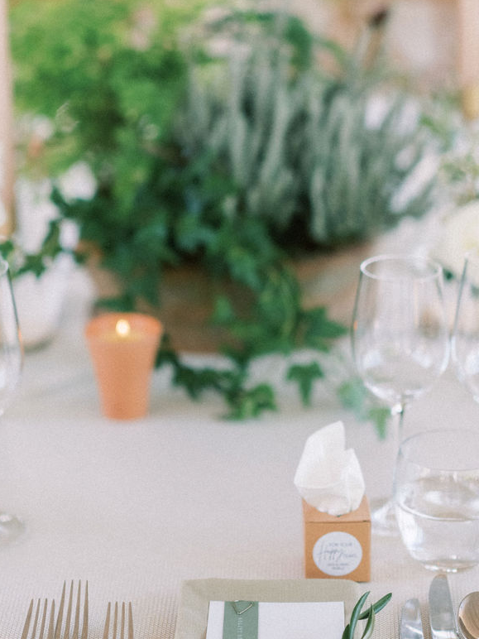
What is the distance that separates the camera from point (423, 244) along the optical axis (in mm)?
1577

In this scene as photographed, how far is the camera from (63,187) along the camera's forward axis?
5.37ft

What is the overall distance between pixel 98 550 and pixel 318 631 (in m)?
0.23

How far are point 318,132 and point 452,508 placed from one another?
513 mm

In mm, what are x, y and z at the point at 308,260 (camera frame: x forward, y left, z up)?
(1302, -75, 65)

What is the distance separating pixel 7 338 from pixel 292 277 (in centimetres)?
37

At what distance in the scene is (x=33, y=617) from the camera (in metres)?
0.91

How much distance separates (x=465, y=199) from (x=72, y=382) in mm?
468

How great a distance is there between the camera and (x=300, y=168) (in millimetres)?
1317

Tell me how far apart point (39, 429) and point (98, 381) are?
76mm

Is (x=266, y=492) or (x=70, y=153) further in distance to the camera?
(x=70, y=153)

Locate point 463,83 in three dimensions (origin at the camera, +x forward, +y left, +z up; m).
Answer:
(1.29, -0.25, 0.26)

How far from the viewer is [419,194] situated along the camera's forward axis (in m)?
1.34

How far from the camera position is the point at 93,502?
1.08 metres

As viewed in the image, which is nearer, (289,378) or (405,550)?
(405,550)

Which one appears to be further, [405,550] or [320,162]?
[320,162]

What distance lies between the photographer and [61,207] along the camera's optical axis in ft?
4.23

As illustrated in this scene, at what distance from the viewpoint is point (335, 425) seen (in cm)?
93

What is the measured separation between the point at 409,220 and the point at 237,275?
376 millimetres

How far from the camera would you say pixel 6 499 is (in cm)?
109

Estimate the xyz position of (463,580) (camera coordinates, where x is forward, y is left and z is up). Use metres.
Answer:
(0.94, -0.18, -0.20)
